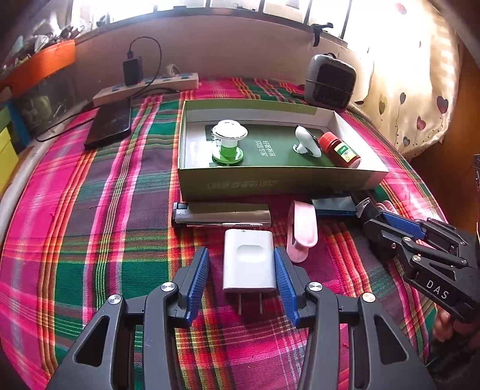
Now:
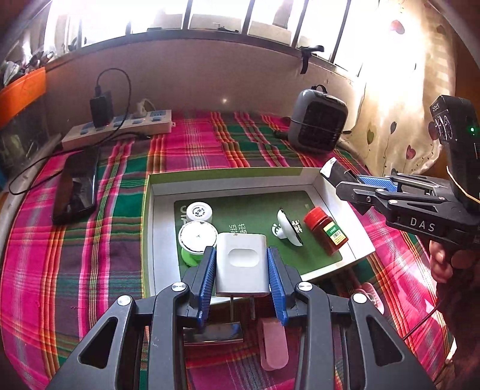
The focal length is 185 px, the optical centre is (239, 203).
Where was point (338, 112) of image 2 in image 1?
[348, 74]
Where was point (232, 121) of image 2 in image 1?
[252, 83]
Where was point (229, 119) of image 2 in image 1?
[250, 83]
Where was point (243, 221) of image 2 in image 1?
[267, 139]
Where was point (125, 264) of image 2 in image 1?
[156, 165]
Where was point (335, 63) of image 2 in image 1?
[344, 40]
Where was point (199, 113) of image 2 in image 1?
[221, 78]
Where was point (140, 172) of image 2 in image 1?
[172, 110]
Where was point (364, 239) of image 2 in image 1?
[377, 163]
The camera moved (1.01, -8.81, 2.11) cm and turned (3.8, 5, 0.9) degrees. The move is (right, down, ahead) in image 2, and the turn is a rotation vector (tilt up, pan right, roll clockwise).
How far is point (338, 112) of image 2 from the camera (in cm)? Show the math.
Same point in image 1: (348, 74)
Lens distortion: too large to triangulate
Depth ≈ 30.1 cm
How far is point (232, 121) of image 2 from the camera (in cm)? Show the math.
Same point in image 1: (252, 83)
Lens distortion: too large to triangulate
Depth ≈ 41.4 cm
